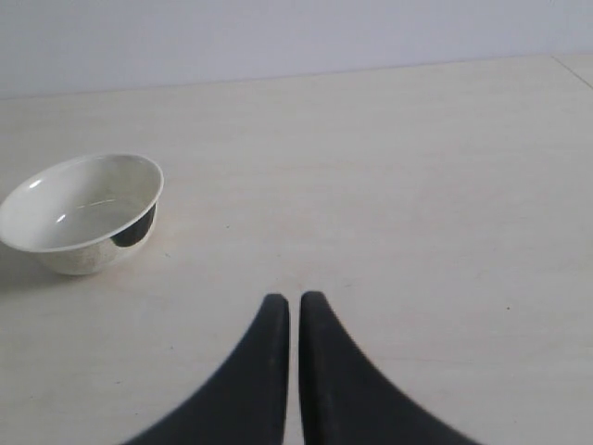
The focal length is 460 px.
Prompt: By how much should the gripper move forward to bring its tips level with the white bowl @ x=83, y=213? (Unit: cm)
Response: 28.4 centimetres

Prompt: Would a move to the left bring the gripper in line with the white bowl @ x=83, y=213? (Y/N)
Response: Y

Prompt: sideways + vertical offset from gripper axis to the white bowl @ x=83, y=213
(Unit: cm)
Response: 18.6 centimetres to the left; 8.0 centimetres down

